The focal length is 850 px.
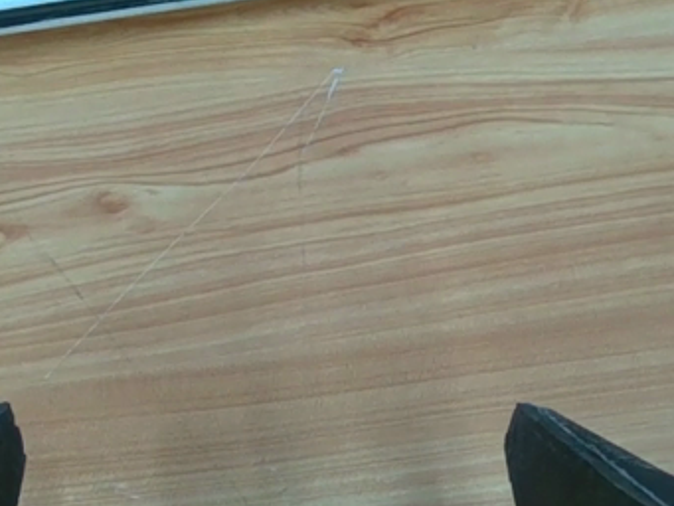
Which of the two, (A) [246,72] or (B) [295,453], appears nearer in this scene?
(B) [295,453]

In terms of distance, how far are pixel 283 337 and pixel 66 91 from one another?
10.7 cm

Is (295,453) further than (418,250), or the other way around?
(418,250)

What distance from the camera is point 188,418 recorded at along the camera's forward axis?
212mm

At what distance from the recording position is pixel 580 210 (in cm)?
25.2

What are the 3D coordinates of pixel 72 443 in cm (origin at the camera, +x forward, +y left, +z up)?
(20.7, 6.7, -4.8)

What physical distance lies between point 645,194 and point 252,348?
0.405 ft

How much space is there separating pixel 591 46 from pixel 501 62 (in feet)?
0.10

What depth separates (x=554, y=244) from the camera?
24.6cm

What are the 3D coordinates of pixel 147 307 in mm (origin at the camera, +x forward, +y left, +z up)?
(227, 52, -15)

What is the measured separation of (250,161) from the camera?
254 millimetres

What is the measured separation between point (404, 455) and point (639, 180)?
111 mm

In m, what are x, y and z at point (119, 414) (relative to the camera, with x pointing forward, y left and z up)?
(0.212, 0.056, -0.041)

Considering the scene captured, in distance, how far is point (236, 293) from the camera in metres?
0.23

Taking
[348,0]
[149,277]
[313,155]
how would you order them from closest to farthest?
[149,277], [313,155], [348,0]

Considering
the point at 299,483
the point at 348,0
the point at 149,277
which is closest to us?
the point at 299,483

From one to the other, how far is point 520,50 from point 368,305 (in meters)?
0.10

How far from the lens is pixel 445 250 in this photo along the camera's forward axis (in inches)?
9.55

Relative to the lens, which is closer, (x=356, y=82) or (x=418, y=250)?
(x=418, y=250)

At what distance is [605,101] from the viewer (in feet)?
0.89

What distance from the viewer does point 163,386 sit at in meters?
0.22

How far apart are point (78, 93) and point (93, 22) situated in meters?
0.03

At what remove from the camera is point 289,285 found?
234mm
